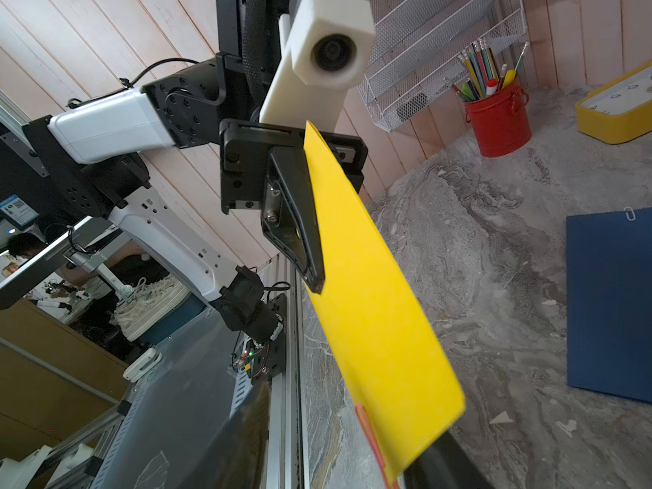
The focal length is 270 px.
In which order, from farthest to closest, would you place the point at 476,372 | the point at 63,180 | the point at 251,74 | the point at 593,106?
the point at 593,106
the point at 63,180
the point at 476,372
the point at 251,74

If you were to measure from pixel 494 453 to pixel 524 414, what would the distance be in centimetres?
4.4

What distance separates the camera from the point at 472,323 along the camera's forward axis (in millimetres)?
336

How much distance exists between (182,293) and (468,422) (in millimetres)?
822

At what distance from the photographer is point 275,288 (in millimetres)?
629

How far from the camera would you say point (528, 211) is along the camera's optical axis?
40.1 cm

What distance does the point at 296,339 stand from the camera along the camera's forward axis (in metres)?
0.524

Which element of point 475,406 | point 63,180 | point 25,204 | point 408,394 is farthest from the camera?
point 25,204

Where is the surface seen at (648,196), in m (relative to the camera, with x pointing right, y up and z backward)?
(0.383, 0.053, -0.311)

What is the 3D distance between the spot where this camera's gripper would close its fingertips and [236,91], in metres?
0.232

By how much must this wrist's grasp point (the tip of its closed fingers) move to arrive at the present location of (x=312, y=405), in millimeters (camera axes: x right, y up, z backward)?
(-23, -167, -303)

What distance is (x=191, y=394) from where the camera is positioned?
0.605 metres

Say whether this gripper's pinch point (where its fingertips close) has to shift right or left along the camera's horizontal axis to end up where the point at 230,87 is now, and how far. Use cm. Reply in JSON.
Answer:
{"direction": "left", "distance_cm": 8.3}

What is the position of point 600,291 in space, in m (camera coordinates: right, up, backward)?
(0.287, -0.045, -0.277)

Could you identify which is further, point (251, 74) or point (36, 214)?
point (36, 214)

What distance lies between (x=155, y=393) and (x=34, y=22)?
31.81 inches

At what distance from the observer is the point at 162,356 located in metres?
0.841

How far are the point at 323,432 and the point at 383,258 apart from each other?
1.152ft

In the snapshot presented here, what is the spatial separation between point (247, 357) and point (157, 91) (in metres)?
0.452

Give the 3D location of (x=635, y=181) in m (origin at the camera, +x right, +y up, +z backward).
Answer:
(0.393, 0.075, -0.332)

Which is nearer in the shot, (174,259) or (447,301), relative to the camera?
(447,301)

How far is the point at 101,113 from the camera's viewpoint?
30.2 cm

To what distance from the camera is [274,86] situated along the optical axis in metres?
0.151

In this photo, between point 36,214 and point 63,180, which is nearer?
point 63,180

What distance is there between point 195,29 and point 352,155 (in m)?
0.627

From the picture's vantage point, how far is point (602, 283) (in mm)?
280

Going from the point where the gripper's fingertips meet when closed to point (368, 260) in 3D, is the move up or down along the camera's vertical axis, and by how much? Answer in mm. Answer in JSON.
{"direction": "up", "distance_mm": 44}
